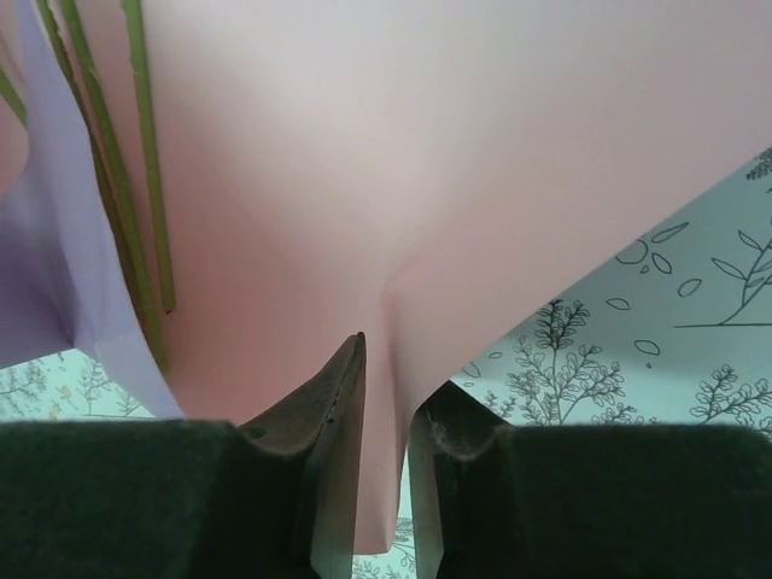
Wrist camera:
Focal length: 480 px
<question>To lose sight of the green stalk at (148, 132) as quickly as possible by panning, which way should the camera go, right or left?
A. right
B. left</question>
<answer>A</answer>
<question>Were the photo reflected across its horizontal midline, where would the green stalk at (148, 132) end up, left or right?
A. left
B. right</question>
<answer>A</answer>
